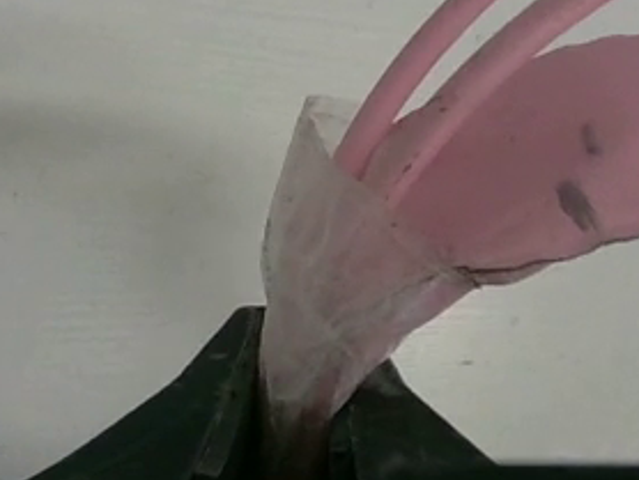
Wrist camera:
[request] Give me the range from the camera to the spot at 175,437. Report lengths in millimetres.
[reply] 93 mm
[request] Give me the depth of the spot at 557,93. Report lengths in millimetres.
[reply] 105 mm
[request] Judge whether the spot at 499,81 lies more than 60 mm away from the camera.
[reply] yes
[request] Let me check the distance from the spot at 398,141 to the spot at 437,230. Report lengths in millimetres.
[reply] 13 mm
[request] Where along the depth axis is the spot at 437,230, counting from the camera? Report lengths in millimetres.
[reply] 101 mm
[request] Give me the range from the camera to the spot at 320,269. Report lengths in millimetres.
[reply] 104 mm
